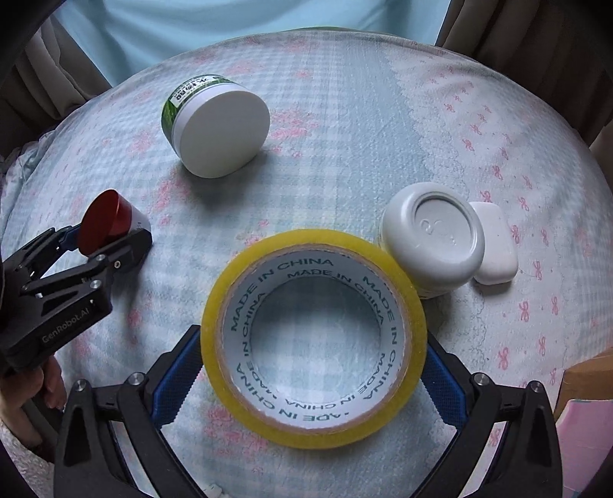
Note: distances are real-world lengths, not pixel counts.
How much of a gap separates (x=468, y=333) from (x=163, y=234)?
0.712ft

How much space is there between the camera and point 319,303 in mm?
128

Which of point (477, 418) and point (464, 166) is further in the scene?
point (464, 166)

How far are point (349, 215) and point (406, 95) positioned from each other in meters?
0.169

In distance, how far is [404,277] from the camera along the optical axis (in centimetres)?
9.4

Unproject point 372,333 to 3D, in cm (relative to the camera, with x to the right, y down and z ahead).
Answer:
(3.6, 3.9, 12.1)

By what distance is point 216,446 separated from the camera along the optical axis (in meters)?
0.101

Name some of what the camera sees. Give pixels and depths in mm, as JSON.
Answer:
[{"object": "yellow tape roll", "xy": [314, 337], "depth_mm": 122}, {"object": "white soap-like bar", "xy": [494, 241], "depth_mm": 115}, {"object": "white bottle", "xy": [433, 238], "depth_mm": 90}]

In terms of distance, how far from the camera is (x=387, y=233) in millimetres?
100

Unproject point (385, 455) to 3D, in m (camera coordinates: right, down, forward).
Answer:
(0.046, 0.112, 0.096)

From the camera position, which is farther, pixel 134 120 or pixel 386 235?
pixel 134 120

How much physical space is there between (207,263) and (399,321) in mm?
114

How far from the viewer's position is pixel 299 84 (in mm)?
195

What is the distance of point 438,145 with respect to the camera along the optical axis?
0.160 metres

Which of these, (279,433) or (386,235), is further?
(386,235)

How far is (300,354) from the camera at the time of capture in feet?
0.392

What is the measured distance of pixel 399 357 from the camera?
0.287 ft

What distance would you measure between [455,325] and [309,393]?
9.5 centimetres
